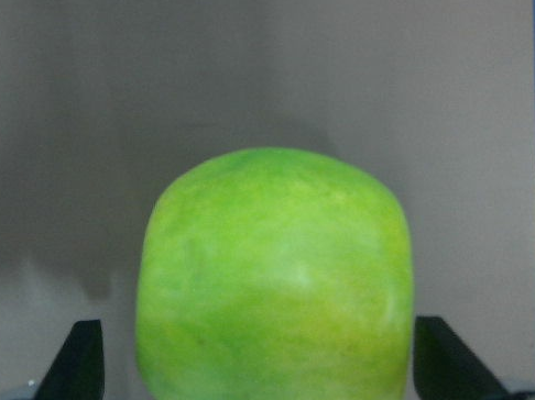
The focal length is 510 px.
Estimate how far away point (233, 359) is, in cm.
13.5
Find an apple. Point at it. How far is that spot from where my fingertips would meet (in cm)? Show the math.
Where the fingertips would meet: pixel (255, 329), depth ≈ 16.0 cm
Apple: pixel (274, 288), depth ≈ 13.4 cm
Ahead = object depth − fingertip depth = 13.4 − 16.0 = -2.6 cm
Right of the fingertips ≈ 0.3 cm
Down from the fingertips ≈ -2.0 cm
Straight-line distance = √(ahead² + right² + down²) = √((-2.6)² + 0.3² + (-2.0)²) = 3.3 cm
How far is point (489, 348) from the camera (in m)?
0.216
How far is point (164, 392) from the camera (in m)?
0.143
